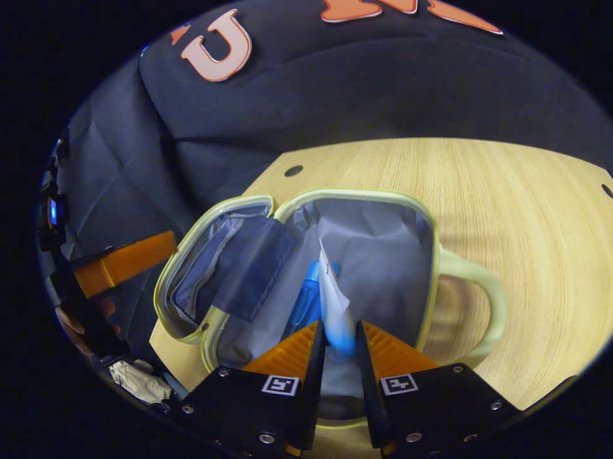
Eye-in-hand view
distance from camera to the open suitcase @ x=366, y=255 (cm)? 25.3 centimetres
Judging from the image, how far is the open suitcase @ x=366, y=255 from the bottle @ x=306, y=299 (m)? 0.100 metres
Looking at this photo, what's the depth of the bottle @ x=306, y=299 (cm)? 21.8 centimetres
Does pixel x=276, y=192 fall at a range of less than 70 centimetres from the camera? yes
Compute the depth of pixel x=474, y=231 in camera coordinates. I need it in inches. 8.0 inches
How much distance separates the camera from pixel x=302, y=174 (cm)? 47.0 centimetres
